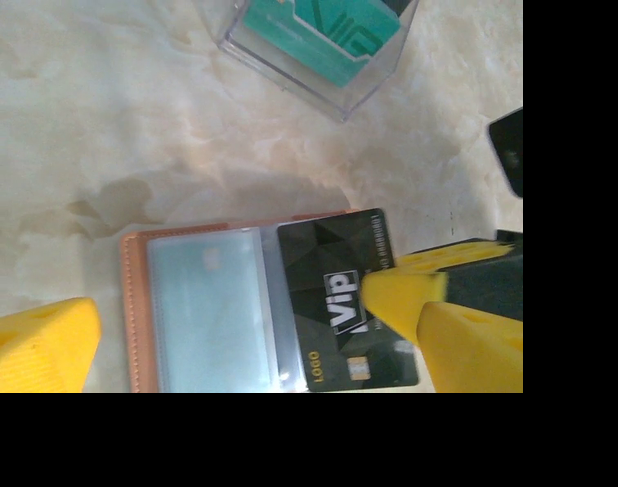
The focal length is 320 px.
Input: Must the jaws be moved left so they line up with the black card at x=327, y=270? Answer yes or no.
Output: no
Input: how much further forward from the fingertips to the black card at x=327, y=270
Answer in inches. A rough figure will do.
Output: around 2 inches
